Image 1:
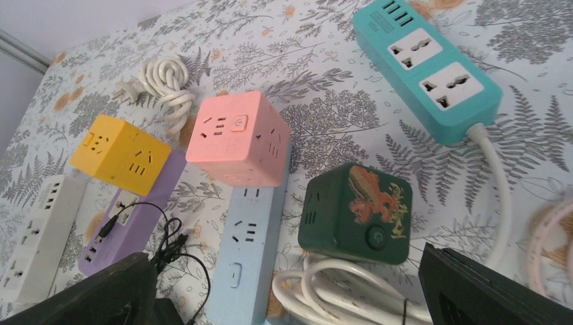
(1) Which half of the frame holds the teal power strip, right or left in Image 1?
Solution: right
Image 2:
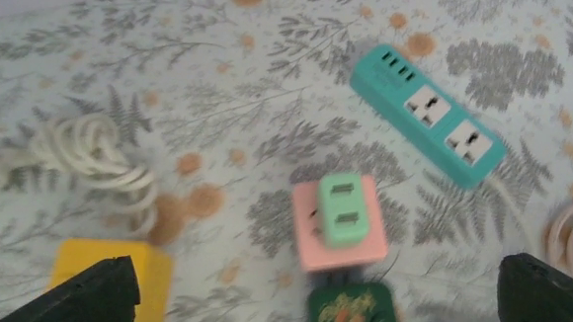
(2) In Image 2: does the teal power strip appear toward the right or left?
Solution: right
